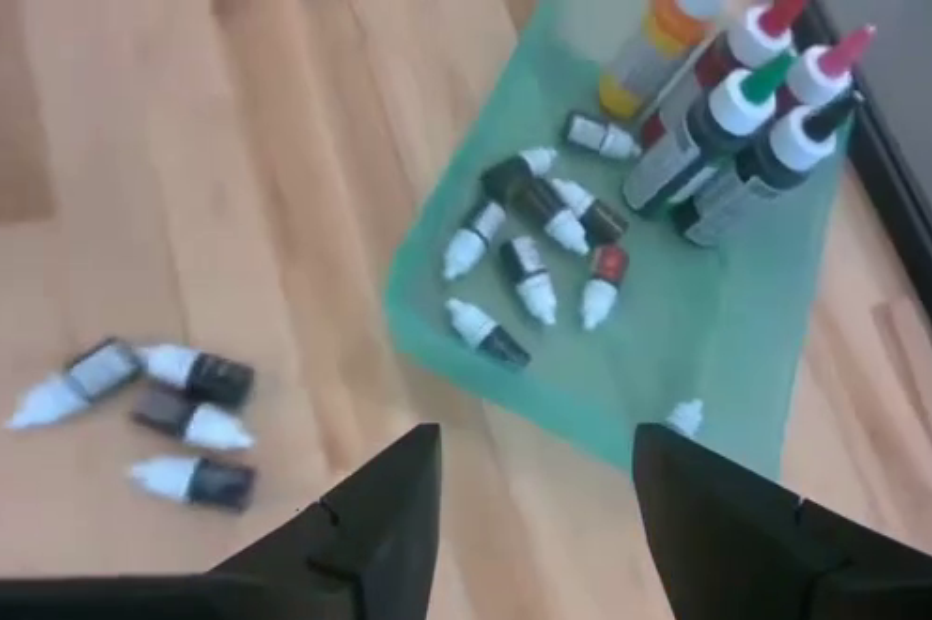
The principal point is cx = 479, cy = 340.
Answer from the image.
<question>Quick one: the bottle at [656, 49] relative to the gripper fingertips, in cm, axes x forward, y left, z up?</question>
<answer>(21.9, -8.5, 17.7)</answer>
